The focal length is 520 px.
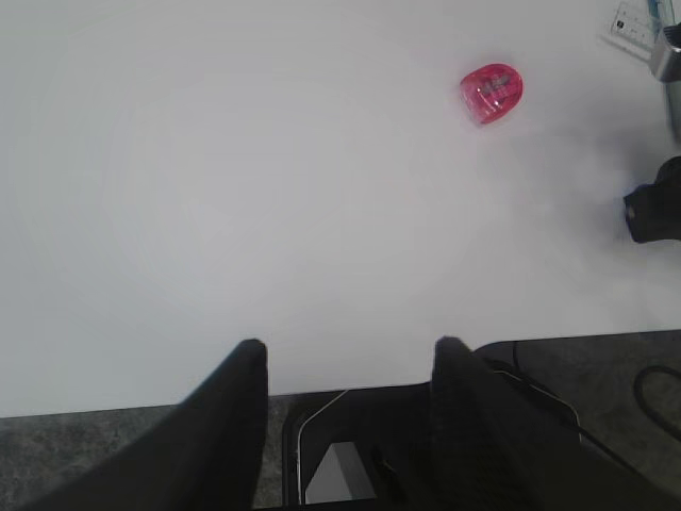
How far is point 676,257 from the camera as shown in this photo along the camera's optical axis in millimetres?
388

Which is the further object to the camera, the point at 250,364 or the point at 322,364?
the point at 322,364

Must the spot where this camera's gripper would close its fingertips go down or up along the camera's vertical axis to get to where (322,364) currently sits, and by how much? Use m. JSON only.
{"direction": "down", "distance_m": 0.051}

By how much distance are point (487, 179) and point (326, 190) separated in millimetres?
117

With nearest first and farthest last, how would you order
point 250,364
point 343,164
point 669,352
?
1. point 250,364
2. point 343,164
3. point 669,352

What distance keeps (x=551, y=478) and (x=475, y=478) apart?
24mm

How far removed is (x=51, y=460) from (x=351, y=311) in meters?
0.84

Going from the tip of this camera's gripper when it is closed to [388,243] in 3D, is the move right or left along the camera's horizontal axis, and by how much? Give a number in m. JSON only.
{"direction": "right", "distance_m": 0.031}

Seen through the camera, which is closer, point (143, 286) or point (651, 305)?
point (143, 286)

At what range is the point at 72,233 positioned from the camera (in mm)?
332

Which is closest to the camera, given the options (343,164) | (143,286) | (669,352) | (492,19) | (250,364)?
(250,364)

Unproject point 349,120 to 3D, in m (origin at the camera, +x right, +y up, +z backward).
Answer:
(0.006, 0.083, -0.369)

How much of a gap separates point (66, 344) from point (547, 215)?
0.33 m

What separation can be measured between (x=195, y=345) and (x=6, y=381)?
110mm

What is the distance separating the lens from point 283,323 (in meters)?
0.34

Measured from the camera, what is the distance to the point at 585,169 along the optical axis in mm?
388

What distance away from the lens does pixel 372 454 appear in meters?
0.77

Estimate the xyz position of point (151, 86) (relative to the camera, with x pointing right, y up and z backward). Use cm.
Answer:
(-12.7, 10.2, -35.3)

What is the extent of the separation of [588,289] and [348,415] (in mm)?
531

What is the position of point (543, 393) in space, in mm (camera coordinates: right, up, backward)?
(353, -271, -921)

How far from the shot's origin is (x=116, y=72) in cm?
35.2

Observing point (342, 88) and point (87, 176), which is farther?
point (342, 88)

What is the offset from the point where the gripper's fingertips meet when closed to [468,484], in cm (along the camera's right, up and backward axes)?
(2.0, -1.2, 2.8)

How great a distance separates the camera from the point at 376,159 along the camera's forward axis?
0.37 metres

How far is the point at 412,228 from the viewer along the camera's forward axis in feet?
1.19

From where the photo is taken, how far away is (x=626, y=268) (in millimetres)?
381

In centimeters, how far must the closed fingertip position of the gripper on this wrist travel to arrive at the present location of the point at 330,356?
22.7
